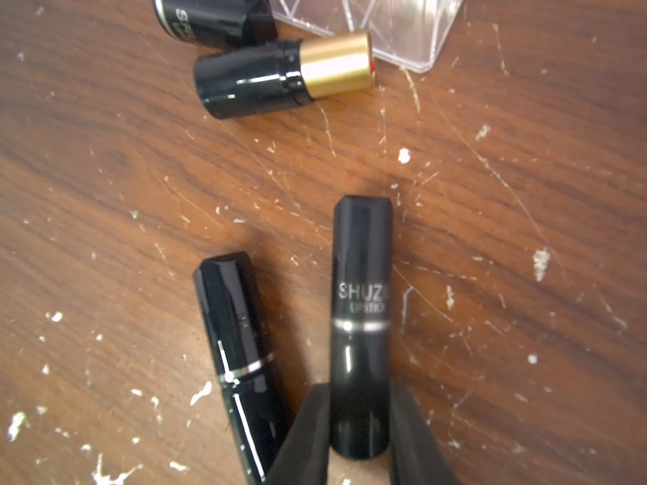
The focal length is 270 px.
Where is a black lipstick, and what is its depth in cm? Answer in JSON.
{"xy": [370, 305], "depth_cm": 9.0}
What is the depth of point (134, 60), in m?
0.13
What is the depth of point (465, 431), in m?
0.10
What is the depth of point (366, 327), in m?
0.09
